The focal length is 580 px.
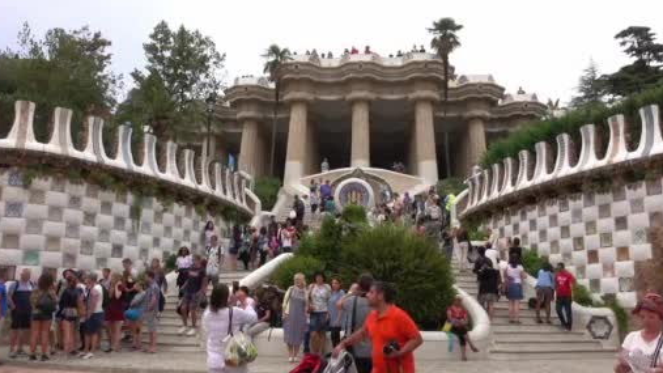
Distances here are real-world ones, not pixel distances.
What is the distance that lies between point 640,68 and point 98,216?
112 feet

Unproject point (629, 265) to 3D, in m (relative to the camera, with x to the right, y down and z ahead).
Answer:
(6.70, 1.77, 13.04)

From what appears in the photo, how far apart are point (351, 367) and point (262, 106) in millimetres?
40449

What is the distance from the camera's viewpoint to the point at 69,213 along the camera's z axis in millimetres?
13233

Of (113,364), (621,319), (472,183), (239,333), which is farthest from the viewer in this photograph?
(472,183)

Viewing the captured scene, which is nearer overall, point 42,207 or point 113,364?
point 113,364

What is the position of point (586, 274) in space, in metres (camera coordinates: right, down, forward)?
(6.20, 2.13, 14.08)

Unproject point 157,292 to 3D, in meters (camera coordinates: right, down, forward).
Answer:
(-3.44, 2.09, 11.28)

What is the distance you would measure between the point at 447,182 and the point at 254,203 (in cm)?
1559

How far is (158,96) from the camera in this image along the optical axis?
81.6ft

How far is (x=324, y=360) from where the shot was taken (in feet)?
17.1

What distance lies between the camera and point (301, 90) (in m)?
40.8

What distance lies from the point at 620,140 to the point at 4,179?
561 inches

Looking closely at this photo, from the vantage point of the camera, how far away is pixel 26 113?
13000 millimetres

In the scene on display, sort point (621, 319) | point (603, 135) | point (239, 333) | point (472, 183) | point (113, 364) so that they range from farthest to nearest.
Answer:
point (472, 183) → point (603, 135) → point (621, 319) → point (113, 364) → point (239, 333)

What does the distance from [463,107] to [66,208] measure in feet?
117

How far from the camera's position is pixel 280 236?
17008 mm

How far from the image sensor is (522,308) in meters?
14.0

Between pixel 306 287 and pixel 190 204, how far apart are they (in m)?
7.44

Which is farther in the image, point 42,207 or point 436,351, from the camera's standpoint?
point 42,207

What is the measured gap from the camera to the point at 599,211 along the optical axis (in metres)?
14.0

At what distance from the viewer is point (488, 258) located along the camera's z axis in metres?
13.4

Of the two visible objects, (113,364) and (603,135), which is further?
(603,135)
